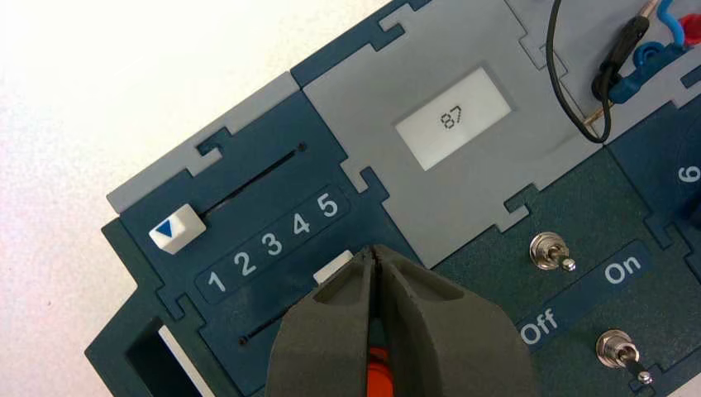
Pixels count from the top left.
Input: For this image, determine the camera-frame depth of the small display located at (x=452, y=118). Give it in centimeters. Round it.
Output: 16 centimeters
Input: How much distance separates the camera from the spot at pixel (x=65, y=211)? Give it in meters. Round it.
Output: 0.24 meters
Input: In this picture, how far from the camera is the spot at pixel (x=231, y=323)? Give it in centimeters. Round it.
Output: 16 centimeters
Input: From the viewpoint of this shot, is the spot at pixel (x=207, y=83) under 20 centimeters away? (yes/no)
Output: No
